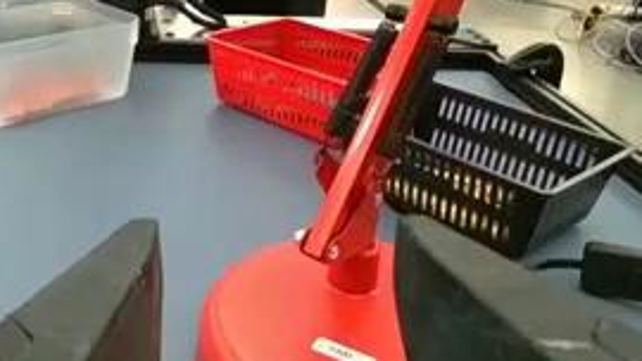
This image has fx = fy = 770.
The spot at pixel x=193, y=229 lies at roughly 448 millimetres from the camera.
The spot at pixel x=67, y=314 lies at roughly 75 millimetres from the camera.
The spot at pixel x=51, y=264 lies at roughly 394 millimetres from the camera.
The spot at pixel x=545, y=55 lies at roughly 765 millimetres from the camera.
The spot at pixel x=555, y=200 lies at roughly 436 millimetres from the camera.
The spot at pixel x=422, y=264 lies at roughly 97 millimetres from the camera.
